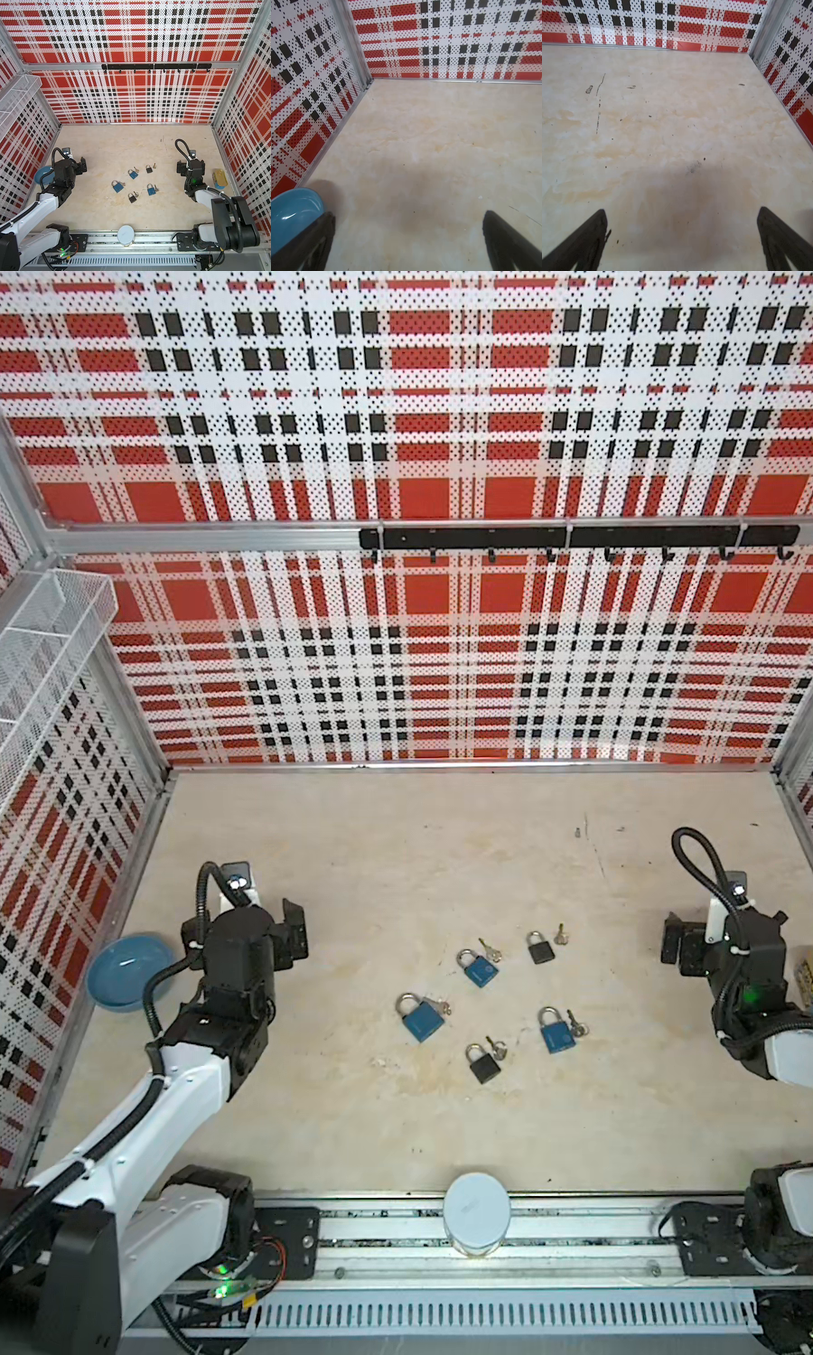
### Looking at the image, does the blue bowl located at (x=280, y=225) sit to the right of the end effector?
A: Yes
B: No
B

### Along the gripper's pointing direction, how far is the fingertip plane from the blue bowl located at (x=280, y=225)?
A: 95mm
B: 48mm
A

